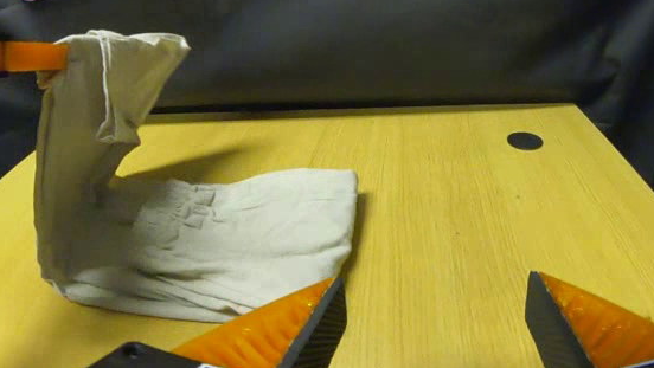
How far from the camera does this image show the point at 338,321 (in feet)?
0.477

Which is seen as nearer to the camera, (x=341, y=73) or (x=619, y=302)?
(x=619, y=302)

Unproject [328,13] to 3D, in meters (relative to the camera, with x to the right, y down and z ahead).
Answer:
(-0.010, -0.300, 0.545)

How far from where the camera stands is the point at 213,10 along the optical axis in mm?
570

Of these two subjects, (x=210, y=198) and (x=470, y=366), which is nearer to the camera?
(x=470, y=366)

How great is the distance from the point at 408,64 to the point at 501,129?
0.197 metres

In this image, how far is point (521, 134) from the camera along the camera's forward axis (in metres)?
0.527

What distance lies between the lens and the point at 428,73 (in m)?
0.589

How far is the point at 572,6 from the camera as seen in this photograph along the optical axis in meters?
0.445

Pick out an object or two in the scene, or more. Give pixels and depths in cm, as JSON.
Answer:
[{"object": "black cloth wall", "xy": [431, 12], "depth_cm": 51.0}, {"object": "yellow wooden table", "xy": [431, 354], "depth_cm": 27.4}]

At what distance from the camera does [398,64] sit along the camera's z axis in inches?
23.07

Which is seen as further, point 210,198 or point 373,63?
point 373,63

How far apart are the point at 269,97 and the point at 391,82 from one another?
0.752 feet

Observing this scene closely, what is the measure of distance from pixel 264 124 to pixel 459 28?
38.6cm

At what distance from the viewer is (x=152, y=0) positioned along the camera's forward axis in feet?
1.856

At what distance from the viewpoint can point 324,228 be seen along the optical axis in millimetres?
376

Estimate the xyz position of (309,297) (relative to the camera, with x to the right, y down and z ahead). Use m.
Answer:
(-0.009, 0.050, 0.142)

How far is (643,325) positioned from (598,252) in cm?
28.9
